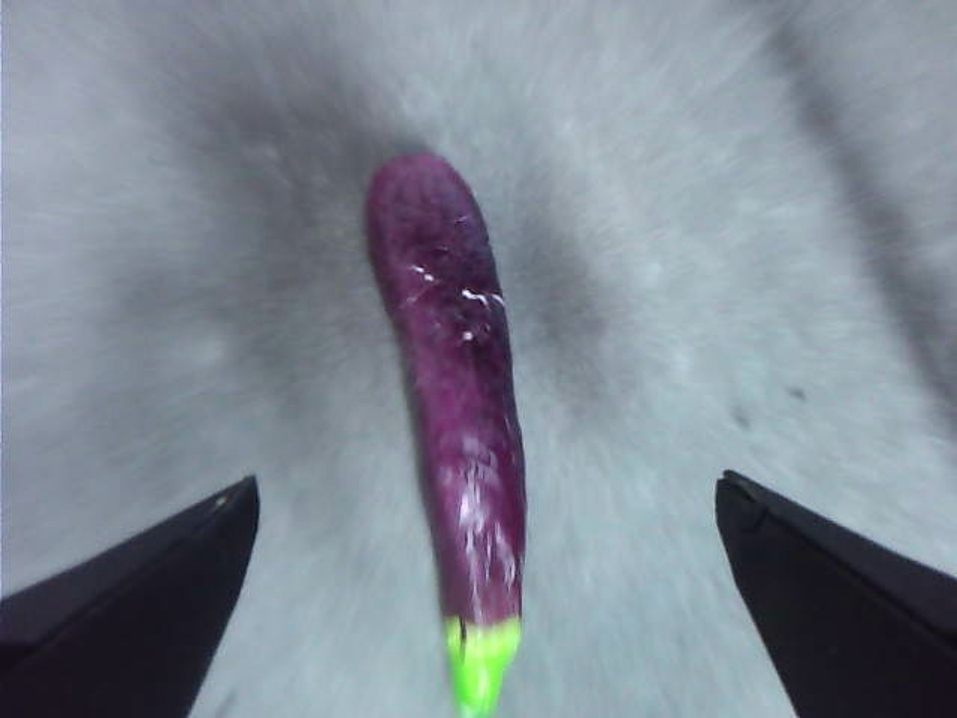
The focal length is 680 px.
Query: The eggplant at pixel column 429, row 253 — depth? Use millimeters.
Result: About 216 millimetres.
Query: How much left-right adjustment before the fingers are lined up with the eggplant? Use millimeters.
Result: Left 19 millimetres.
Query: Gripper vs the eggplant in the camera picture: move up or move down to point straight at it?
Result: Up.
